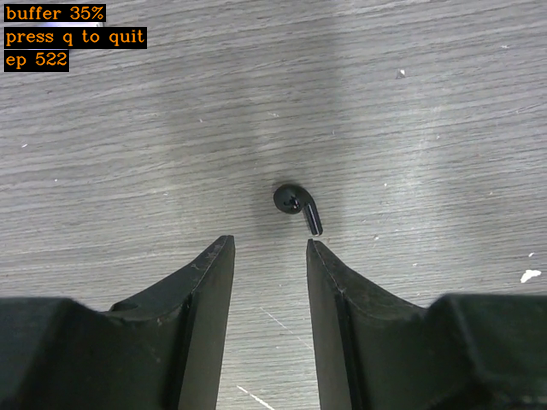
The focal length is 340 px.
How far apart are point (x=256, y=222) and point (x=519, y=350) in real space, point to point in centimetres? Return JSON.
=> {"result_cm": 14.9}
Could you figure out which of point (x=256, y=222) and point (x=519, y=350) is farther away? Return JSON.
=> {"result": "point (x=256, y=222)"}
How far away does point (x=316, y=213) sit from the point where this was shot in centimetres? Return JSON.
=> {"result_cm": 17.2}
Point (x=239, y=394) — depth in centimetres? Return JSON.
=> {"result_cm": 21.5}
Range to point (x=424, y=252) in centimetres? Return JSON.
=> {"result_cm": 17.8}
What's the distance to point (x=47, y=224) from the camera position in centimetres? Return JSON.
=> {"result_cm": 18.2}
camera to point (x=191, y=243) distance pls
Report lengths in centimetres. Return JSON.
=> {"result_cm": 18.2}
